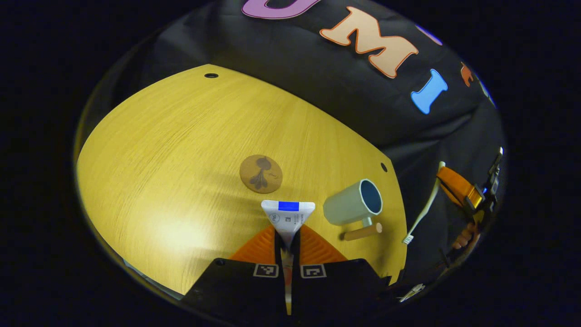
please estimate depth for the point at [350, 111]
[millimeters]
531 millimeters.
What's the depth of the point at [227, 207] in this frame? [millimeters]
204 millimeters.
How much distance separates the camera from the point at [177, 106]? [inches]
9.9 inches.
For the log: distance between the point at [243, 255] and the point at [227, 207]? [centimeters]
14.6 centimeters.
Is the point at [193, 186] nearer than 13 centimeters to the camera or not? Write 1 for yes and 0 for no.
0
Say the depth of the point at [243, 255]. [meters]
0.075 meters.
